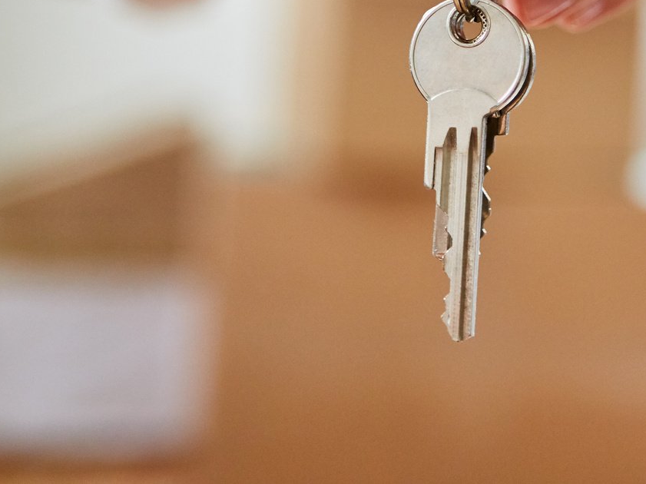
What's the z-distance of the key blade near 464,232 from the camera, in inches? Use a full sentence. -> The z-distance from the camera to the key blade near 464,232 is 12.5 inches.
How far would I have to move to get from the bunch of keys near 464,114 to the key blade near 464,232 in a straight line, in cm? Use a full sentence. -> The distance of the bunch of keys near 464,114 from the key blade near 464,232 is about 2.0 centimetres.
